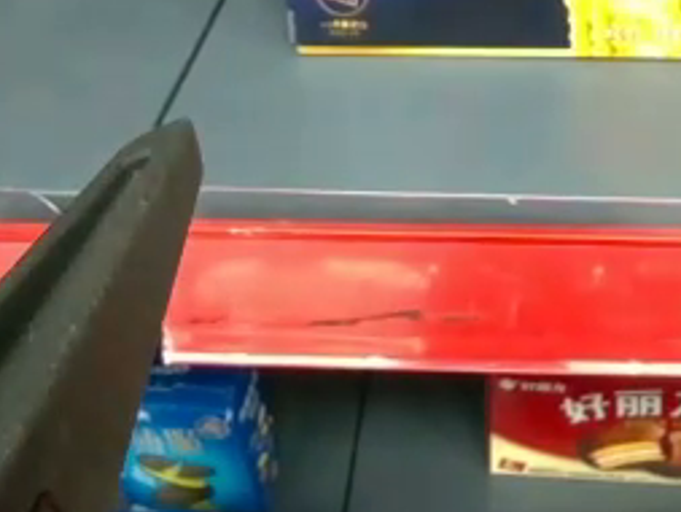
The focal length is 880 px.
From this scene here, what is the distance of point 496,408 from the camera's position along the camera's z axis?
0.615m

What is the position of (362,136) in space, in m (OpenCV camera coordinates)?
(0.007, -0.038, 0.275)

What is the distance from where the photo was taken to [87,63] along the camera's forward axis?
0.316 m

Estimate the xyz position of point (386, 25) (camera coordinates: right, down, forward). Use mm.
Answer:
(16, -81, 306)

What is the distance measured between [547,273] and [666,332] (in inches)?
1.56

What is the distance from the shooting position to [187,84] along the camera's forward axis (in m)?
0.302

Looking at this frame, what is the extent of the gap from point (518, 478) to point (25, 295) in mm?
603

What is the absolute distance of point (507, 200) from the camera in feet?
0.812

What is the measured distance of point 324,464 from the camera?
0.677 metres

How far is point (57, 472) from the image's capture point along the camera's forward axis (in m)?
0.086

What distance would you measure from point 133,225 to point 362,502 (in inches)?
22.77

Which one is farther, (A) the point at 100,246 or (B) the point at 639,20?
(B) the point at 639,20

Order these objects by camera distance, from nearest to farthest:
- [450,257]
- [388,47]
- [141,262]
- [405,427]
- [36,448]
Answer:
[36,448]
[141,262]
[450,257]
[388,47]
[405,427]

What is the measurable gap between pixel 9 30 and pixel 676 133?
0.790 ft

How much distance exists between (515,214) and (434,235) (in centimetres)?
2.4

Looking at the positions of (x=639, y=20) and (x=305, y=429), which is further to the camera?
(x=305, y=429)

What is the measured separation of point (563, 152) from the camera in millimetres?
262

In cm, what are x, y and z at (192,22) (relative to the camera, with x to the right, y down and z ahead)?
(-5.4, -8.7, 33.1)

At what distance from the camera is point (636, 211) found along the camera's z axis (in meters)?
0.242

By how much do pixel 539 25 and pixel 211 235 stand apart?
0.444 ft

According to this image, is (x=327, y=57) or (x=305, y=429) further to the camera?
(x=305, y=429)

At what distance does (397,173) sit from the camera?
260mm

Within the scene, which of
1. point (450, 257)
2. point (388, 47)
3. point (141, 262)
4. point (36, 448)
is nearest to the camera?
point (36, 448)
